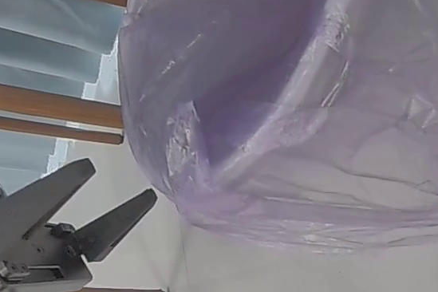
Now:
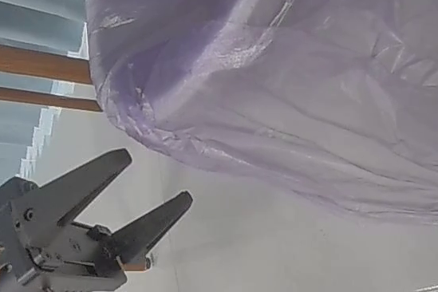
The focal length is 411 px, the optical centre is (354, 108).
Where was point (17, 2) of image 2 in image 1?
[38, 33]
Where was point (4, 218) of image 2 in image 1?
moved
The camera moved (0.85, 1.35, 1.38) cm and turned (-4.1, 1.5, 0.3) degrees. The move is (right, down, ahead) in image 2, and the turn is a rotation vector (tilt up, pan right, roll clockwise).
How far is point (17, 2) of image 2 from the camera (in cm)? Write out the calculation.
Match in image 1: (38, 33)
Lens distortion: too large to triangulate
Estimated depth ≈ 78.5 cm
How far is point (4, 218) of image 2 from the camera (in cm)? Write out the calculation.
Match in image 1: it moved, so can't triangulate
Estimated depth ≈ 19.6 cm
